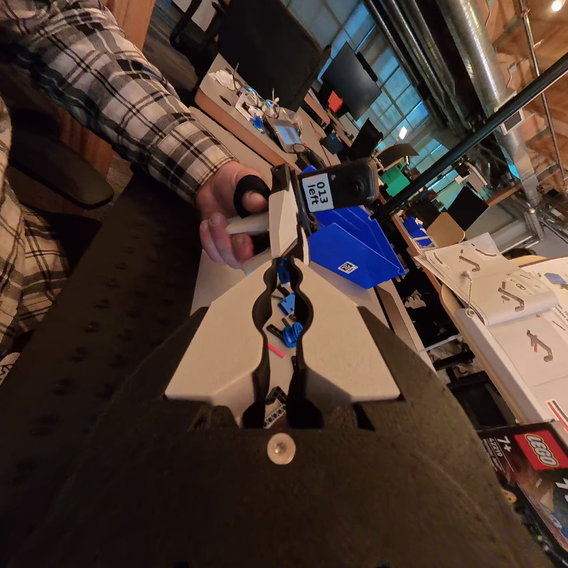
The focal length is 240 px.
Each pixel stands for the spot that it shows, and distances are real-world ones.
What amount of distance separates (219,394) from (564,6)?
569.4 cm

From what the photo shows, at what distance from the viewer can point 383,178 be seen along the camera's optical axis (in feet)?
9.79

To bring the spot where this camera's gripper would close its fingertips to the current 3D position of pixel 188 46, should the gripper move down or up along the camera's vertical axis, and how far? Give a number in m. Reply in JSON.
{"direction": "up", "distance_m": 1.594}

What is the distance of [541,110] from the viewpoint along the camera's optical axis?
4.21 meters

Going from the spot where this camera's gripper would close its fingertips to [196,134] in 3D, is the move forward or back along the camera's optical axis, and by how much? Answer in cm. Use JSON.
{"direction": "forward", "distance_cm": 12.3}

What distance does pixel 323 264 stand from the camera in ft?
1.77

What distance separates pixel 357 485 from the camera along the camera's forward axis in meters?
0.04

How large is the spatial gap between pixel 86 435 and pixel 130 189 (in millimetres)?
247

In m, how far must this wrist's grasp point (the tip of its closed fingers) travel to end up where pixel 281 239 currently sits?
0.01

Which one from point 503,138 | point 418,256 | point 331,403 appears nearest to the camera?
point 331,403

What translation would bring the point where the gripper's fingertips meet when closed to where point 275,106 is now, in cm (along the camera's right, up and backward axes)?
(-2.9, 58.6, -65.5)

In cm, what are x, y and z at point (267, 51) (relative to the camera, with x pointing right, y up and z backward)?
(-6.1, 85.3, -87.3)

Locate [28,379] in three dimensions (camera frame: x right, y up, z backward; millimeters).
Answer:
(-154, -58, -144)

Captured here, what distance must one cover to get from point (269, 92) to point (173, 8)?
492.2 centimetres

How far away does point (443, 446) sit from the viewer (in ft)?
0.18

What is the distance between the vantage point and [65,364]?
6.23 inches

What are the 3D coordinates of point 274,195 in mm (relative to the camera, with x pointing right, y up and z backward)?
(-7, 68, -182)

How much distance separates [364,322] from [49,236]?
0.39m

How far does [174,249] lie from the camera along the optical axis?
0.27 m

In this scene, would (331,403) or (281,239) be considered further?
(281,239)

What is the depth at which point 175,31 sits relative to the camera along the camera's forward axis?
61.68 inches

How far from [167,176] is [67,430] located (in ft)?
0.83

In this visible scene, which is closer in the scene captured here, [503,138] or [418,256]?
[418,256]

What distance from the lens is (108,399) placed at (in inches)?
6.42

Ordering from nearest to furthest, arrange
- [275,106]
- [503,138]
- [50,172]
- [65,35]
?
1. [65,35]
2. [50,172]
3. [275,106]
4. [503,138]

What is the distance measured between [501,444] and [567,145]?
724.8cm

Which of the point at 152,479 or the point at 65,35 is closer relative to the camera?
the point at 152,479
